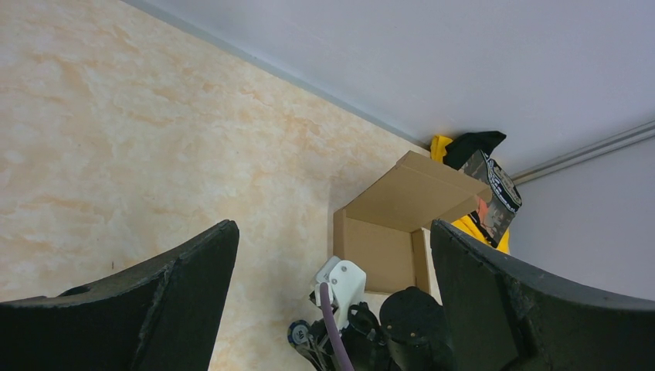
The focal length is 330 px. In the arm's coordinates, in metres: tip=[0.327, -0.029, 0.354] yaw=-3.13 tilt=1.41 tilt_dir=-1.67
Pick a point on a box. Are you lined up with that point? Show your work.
Box: at (424, 192)
Going straight down, the gripper lands at: (177, 315)
Offset right in the picture ≈ 0.323 m
Offset up in the picture ≈ 0.204 m
Picture right, in the arm's axes = (cos(yaw), sin(yaw)) = (cos(-3.13), sin(-3.13)) = (-1.000, -0.012)
Picture up, in the arm's axes = (-sin(yaw), cos(yaw)) = (0.012, -1.000)
Move = offset right × picture right + offset up × picture up = 0.323 × (-1.000, -0.012) + 0.204 × (0.012, -1.000) = (-0.321, -0.208) m
New position = tip + move = (0.327, -0.029) + (-0.321, -0.208) = (0.006, -0.237) m
Distance to move = √((-0.321)² + (-0.208)²) = 0.382 m
Lined up (within 0.02 m)? 0.382 ≥ 0.02, so no
